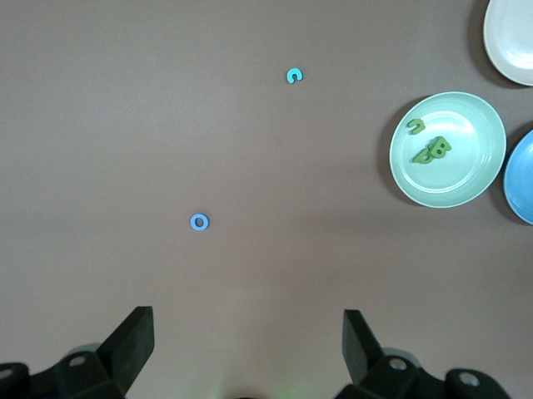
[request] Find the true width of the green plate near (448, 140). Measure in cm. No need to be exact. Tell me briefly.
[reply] The green plate near (448, 140): about 19 centimetres.
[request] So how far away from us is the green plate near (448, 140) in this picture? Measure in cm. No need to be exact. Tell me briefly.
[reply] Close to 57 centimetres.
